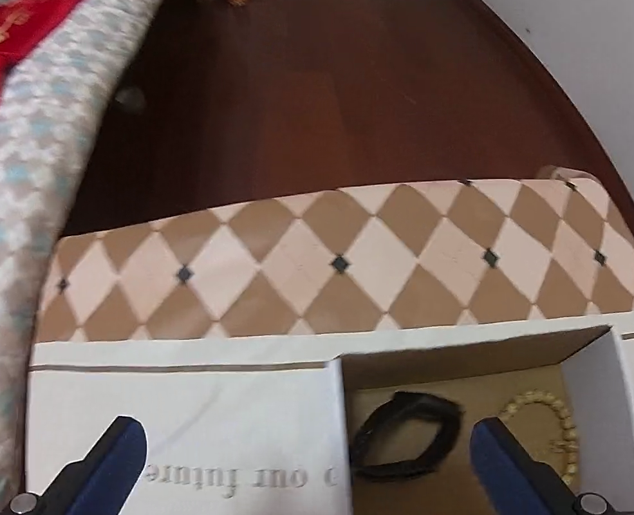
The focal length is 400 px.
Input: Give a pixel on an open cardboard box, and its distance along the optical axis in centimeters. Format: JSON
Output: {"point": [604, 382], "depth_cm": 19.4}
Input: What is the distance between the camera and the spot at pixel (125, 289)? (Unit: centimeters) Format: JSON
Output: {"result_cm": 29.5}
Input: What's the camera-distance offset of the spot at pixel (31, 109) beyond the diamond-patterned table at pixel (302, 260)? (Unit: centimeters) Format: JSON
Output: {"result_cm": 12.8}
